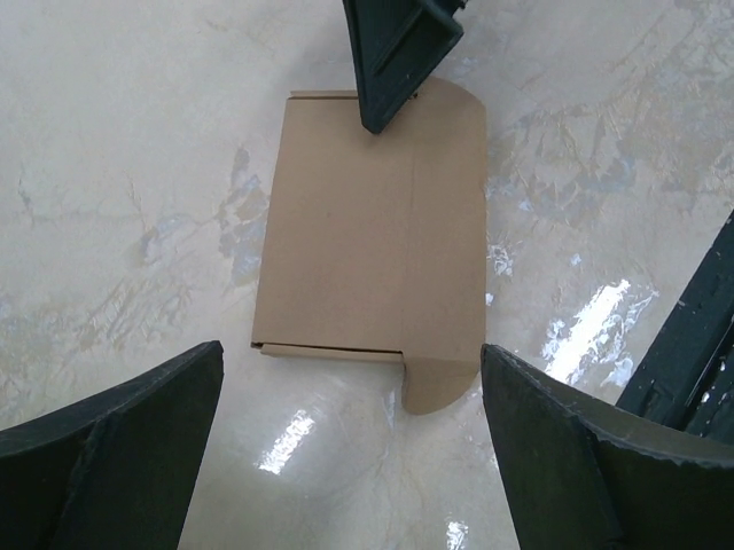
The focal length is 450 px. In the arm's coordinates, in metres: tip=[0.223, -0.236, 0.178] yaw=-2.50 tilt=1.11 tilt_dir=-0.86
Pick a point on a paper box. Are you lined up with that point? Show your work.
Paper box: pixel (373, 274)
Going straight down, the gripper lands at: (390, 376)
Error right in the image ≈ -0.006 m
Error up in the image ≈ 0.059 m
Image right, in the arm's axes = (cos(yaw), sin(yaw)) = (cos(-2.50), sin(-2.50)) = (-0.801, -0.598)
Image up, in the arm's axes = (-sin(yaw), cos(yaw)) = (0.598, -0.801)
Move = error right * image right + error up * image up = -0.006 * (-0.801, -0.598) + 0.059 * (0.598, -0.801) = (0.040, -0.044) m
New position = tip + move = (0.223, -0.236) + (0.040, -0.044) = (0.263, -0.280) m
Distance to move = sqrt(0.040^2 + (-0.044)^2) = 0.059 m
Lined up (within 0.02 m)? 0.059 >= 0.02, so no
